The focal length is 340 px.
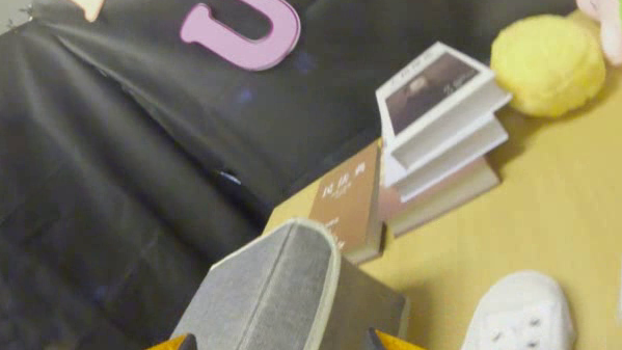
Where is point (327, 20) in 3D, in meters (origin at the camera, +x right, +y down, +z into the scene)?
(0.044, -0.400, 0.694)

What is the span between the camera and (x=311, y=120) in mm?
904

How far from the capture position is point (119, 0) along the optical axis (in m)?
0.794

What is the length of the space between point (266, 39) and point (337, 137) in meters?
0.347

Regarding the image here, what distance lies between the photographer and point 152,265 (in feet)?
2.695

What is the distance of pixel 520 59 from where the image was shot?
0.320 metres

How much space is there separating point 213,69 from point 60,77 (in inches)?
24.53

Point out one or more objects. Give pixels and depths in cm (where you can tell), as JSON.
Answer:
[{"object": "light wooden table", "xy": [586, 184]}, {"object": "yellow round plush", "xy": [547, 65], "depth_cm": 29.1}]

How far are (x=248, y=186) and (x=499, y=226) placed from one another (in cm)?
87.4

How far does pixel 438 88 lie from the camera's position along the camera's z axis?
0.417m

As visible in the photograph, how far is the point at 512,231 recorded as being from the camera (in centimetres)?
29.4

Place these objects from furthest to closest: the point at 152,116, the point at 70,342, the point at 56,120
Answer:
the point at 152,116, the point at 56,120, the point at 70,342

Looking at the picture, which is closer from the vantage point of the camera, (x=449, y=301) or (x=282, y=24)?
(x=449, y=301)

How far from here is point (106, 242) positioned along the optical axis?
782mm

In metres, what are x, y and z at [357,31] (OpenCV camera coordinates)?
(0.108, -0.365, 0.690)

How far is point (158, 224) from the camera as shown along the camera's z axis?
893 millimetres

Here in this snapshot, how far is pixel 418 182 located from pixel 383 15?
46.4cm

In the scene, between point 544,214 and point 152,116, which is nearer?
point 544,214
